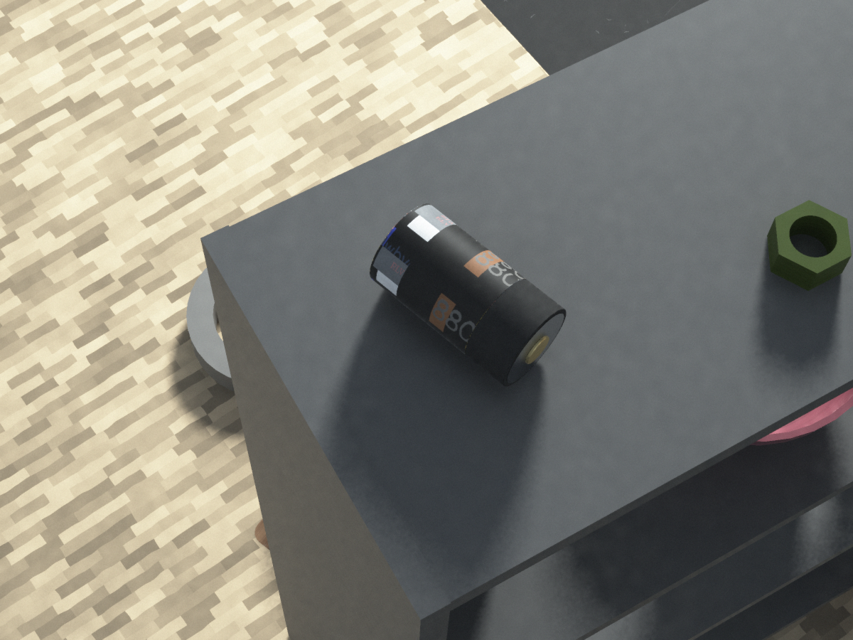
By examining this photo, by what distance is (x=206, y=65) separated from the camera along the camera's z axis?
1255 millimetres

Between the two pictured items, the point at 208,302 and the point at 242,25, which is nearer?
the point at 208,302

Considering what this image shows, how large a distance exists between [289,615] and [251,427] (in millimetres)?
308

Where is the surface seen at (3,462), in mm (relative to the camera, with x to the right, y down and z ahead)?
(-295, 99, 1105)

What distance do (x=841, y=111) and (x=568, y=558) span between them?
0.761 feet

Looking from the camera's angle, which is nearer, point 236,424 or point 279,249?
point 279,249

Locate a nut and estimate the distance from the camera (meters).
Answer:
[816, 227], 0.568 meters

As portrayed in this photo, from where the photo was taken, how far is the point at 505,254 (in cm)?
56.8

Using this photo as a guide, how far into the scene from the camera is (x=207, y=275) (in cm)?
114.6

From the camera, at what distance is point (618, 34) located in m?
2.204

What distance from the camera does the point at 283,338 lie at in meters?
0.551

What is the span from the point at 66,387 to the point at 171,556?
150mm

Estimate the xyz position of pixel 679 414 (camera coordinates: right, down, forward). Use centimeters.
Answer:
(8.7, 3.2, 54.2)

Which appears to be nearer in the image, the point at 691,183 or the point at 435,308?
the point at 435,308

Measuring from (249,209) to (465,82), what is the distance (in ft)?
0.664

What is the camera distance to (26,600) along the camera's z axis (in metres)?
1.063

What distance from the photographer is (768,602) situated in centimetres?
106.1

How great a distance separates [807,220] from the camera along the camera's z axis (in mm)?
565
